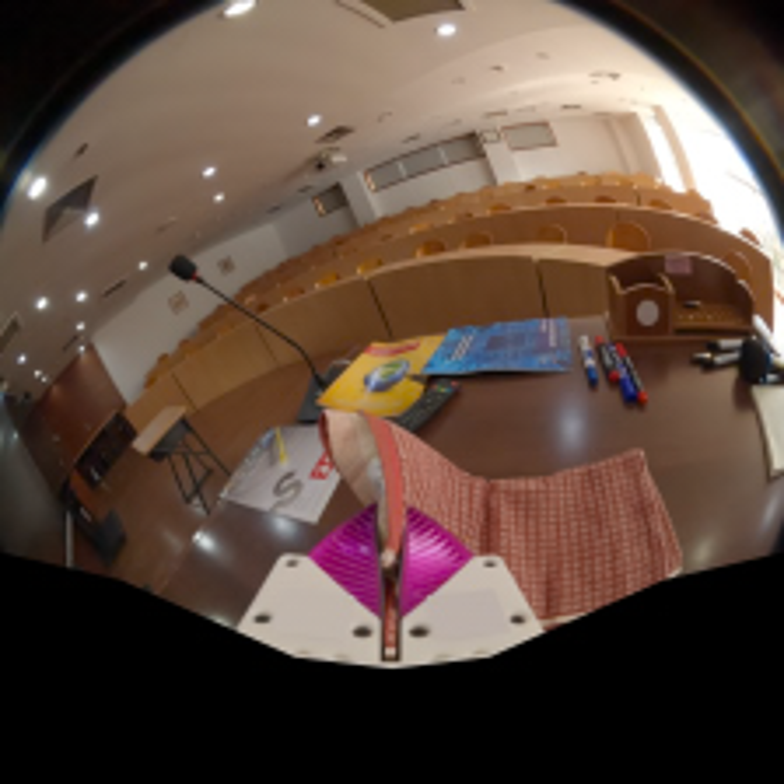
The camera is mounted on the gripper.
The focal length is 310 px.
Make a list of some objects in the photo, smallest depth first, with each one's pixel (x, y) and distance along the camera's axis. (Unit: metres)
- black gooseneck microphone: [183, 267]; 0.364 m
- black remote control: [439, 393]; 0.509 m
- blue book: [537, 344]; 0.529 m
- yellow book: [379, 383]; 0.630 m

